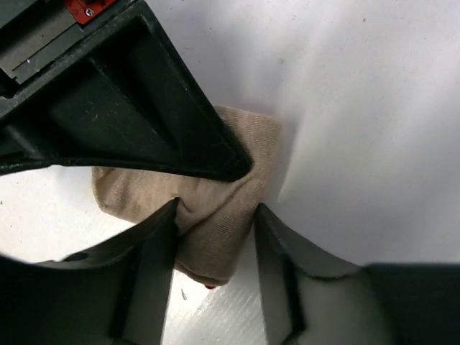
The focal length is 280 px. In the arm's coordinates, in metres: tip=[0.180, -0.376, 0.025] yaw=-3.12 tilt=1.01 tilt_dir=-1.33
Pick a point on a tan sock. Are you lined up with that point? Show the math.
Tan sock: at (216, 216)
Where the gripper would land, going straight down: (217, 207)
Gap right in the image ≈ 0.003 m
Gap up in the image ≈ -0.004 m
Image right, in the arm's axes = (cos(yaw), sin(yaw)) = (cos(-3.12), sin(-3.12)) = (-1.000, -0.022)
Image up, in the arm's axes = (-sin(yaw), cos(yaw)) = (0.022, -1.000)
Move = gap right * image right + gap up * image up = 0.003 * (-1.000, -0.022) + (-0.004) * (0.022, -1.000) = (-0.003, 0.004) m
Goal = tip + move = (0.180, -0.376) + (-0.003, 0.004) = (0.177, -0.372) m
Distance to move = sqrt((-0.003)^2 + 0.004^2) = 0.005 m
Lined up (within 0.02 m)? 0.005 < 0.02, so yes
